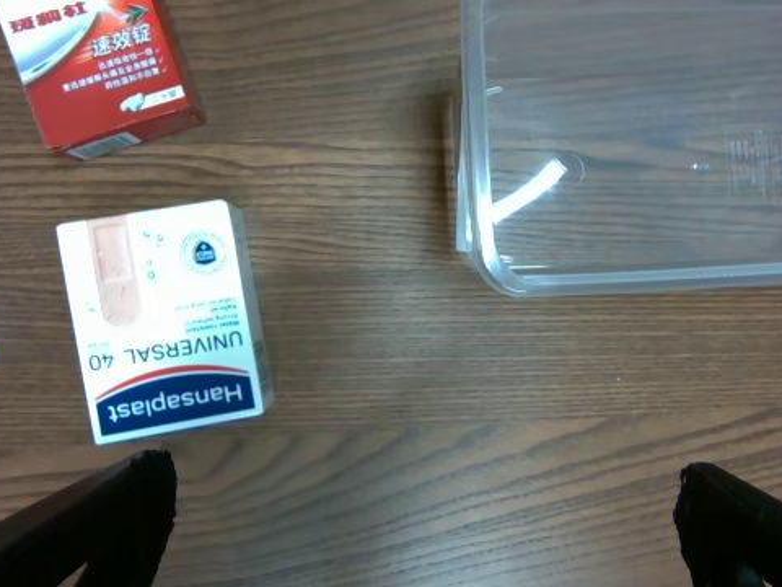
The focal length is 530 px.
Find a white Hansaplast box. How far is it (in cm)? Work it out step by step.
Pixel: (166, 320)
Edge pixels: (148, 213), (184, 428)
Size in the image = sqrt((184 - 148)^2 + (428 - 213)^2) = 218 px
Actual size ≈ 10.5 cm
Depth = focal length * actual size / size in the image = 530 * 10.5 / 218 = 25.5 cm
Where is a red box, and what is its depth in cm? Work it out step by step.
Pixel: (93, 48)
Edge pixels: (25, 88), (174, 34)
Size in the image = sqrt((174 - 25)^2 + (88 - 34)^2) = 158 px
Actual size ≈ 7.4 cm
Depth = focal length * actual size / size in the image = 530 * 7.4 / 158 = 24.8 cm
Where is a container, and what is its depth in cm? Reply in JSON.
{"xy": [688, 162], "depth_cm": 31.6}
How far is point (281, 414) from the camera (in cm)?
29.4
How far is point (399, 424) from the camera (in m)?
0.301
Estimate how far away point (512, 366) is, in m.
0.307
